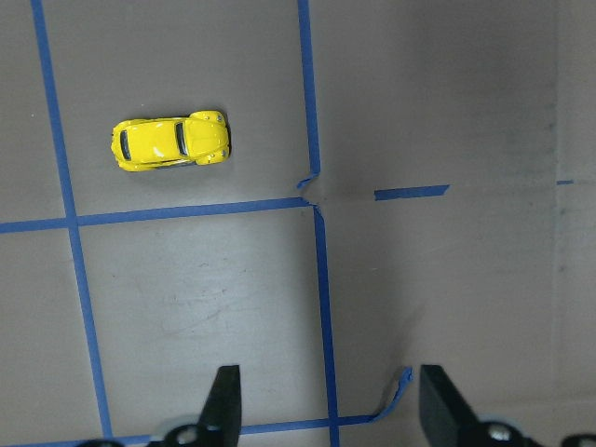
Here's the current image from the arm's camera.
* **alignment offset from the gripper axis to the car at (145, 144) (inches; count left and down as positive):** [5.9, -4.1]
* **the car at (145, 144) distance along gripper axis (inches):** 9.1
